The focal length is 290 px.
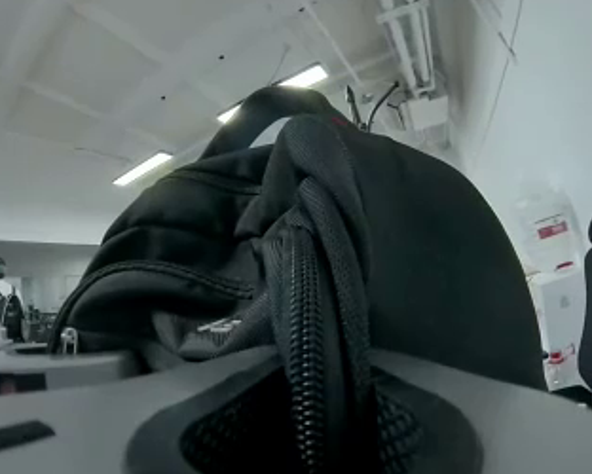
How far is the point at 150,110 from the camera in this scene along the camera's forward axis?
3394 millimetres

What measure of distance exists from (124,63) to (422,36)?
298.3cm

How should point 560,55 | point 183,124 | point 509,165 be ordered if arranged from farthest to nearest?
1. point 183,124
2. point 509,165
3. point 560,55

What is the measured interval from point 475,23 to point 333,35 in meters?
1.550

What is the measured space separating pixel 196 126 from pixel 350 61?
7.730 feet

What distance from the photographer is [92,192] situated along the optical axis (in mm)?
4293

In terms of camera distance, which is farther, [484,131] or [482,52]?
[484,131]

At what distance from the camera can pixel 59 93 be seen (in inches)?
104.94

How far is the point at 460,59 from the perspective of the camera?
7.388ft

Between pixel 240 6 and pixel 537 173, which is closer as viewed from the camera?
pixel 537 173

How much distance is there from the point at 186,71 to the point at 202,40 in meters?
0.484

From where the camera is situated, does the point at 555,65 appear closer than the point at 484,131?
Yes

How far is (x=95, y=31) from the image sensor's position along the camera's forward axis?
6.746 feet

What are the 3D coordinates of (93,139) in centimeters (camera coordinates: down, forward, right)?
(-136.1, 359.6, -298.1)

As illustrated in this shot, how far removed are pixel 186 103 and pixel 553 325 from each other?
13.741 ft

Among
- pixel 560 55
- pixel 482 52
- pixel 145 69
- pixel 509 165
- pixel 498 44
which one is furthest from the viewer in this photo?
pixel 145 69

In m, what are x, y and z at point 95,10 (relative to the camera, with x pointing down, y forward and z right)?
(-1.987, 1.846, -1.867)

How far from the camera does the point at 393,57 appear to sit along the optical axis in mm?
2803

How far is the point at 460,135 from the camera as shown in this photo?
12.144 feet

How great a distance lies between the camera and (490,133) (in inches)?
86.22

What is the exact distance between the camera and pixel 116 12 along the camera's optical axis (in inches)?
76.10

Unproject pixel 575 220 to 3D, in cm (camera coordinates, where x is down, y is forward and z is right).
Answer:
(-4.9, 109.2, 143.5)

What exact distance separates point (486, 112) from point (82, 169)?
18.373 ft
